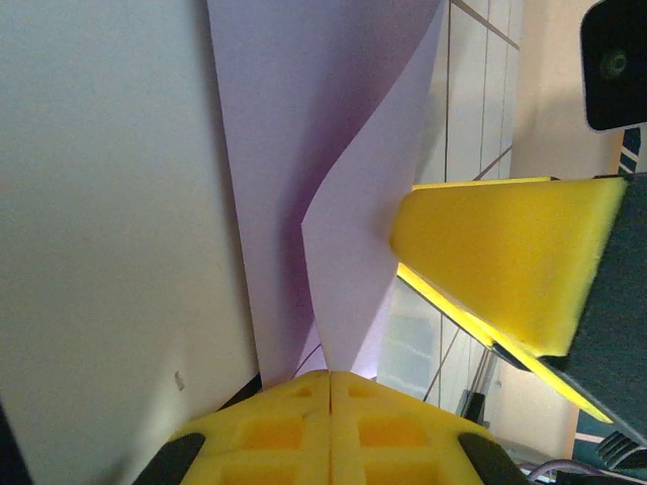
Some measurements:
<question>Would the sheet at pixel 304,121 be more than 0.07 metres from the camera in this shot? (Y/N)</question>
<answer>Y</answer>
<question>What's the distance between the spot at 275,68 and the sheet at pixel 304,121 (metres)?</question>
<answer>0.014</answer>
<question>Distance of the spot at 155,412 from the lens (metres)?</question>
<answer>0.065</answer>
